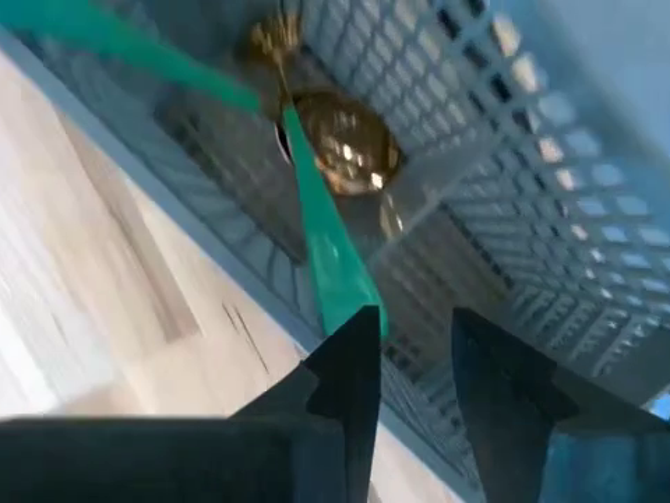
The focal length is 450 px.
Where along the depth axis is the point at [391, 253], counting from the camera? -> 9.9 inches
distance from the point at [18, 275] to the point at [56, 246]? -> 0.9 inches
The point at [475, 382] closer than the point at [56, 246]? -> yes
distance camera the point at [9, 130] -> 9.0 inches
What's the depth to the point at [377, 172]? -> 9.0 inches
